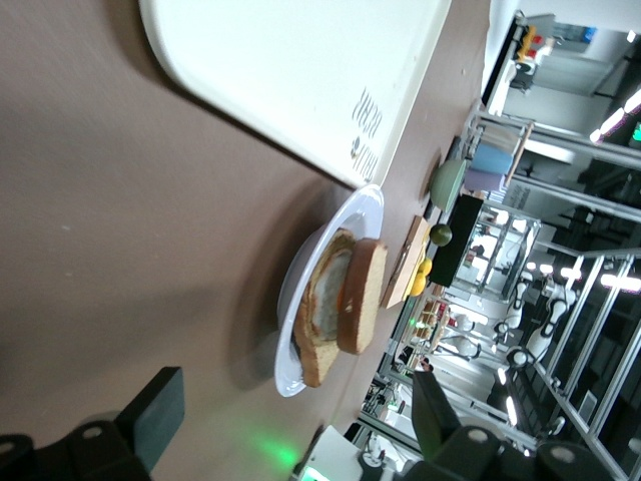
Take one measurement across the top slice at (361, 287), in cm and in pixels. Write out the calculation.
True span ≈ 10.2 cm
Edge pixels: (351, 352), (369, 239)
Apparent span = √((369 − 351)² + (352 − 239)²) = 114 px
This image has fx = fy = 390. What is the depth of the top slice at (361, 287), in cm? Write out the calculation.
Distance = focal length × true span ÷ apparent span = 390 × 10.2 ÷ 114 = 34.9 cm
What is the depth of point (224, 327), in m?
0.277
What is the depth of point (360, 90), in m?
0.337
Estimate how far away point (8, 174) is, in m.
0.118
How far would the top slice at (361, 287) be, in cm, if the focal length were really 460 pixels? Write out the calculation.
Distance = focal length × true span ÷ apparent span = 460 × 10.2 ÷ 114 = 41.2 cm
